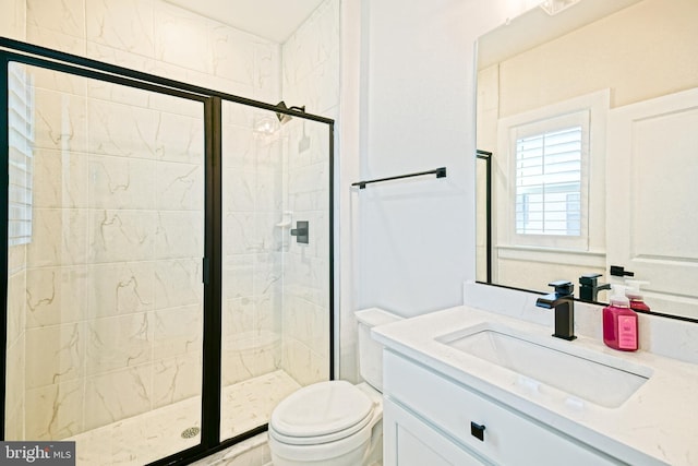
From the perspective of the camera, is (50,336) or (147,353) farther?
(147,353)

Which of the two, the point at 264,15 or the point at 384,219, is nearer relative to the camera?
the point at 384,219

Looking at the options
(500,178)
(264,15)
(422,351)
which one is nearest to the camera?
(422,351)

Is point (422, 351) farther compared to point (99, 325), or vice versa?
point (99, 325)

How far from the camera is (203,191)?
1700mm

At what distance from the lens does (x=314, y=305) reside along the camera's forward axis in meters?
2.05

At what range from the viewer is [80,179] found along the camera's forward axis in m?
1.64

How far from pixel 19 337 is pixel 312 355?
142 cm

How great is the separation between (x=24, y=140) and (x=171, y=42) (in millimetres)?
1019

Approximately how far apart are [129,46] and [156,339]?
67.2 inches

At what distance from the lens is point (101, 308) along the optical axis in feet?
5.66

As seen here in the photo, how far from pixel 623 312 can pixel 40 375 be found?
7.76ft

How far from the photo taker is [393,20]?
5.42 ft

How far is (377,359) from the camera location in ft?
4.82

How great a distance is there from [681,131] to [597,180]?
197mm

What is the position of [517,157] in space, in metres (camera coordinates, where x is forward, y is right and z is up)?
(1.14, 0.60, 0.27)

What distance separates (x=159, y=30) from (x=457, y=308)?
89.6 inches

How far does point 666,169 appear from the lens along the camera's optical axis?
2.63 feet

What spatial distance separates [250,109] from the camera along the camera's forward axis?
1.89 meters

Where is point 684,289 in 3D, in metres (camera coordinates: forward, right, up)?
(0.79, 0.82, -0.14)

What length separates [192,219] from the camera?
1.88 m

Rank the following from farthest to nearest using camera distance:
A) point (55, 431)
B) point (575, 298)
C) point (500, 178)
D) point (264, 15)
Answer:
point (264, 15)
point (55, 431)
point (500, 178)
point (575, 298)

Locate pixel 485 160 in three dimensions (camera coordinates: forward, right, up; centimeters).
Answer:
(121, 52, 27)
